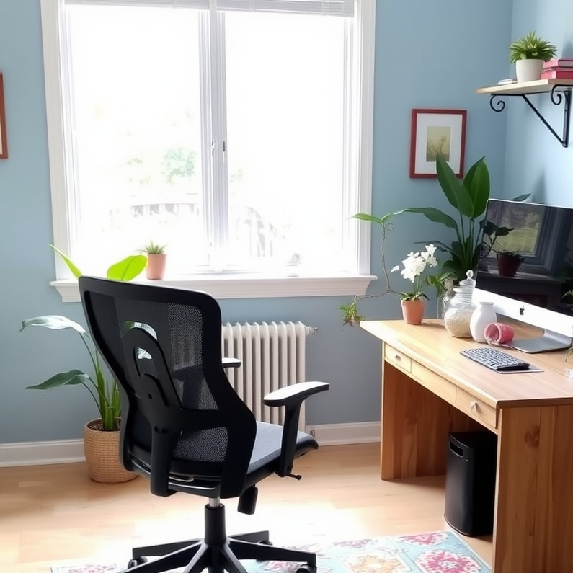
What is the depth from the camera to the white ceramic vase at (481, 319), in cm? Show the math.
Edge pixels: (490, 302), (474, 340)
Physical size parallel to the image plane ≈ 15.2 cm
Size in the image = √((490 − 474)² + (340 − 302)²) = 41 px
Focal length ≈ 980 px
Distance = focal length × physical size / size in the image = 980 × 15.2 / 41 = 363.3 cm
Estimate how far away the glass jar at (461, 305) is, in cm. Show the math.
Edge pixels: (468, 271), (457, 338)
Physical size parallel to the image plane ≈ 25.8 cm
Size in the image = √((468 − 457)² + (338 − 271)²) = 68 px
Distance = focal length × physical size / size in the image = 980 × 25.8 / 68 = 371.8 cm
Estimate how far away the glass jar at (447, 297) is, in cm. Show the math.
Edge pixels: (451, 279), (438, 318)
Physical size parallel to the image plane ≈ 17.1 cm
Size in the image = √((451 − 438)² + (318 − 279)²) = 41 px
Distance = focal length × physical size / size in the image = 980 × 17.1 / 41 = 408.7 cm
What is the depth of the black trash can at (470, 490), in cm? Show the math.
Edge pixels: (473, 430), (467, 536)
Physical size parallel to the image plane ≈ 38.3 cm
Size in the image = √((473 − 467)² + (536 − 430)²) = 106 px
Distance = focal length × physical size / size in the image = 980 × 38.3 / 106 = 354.1 cm
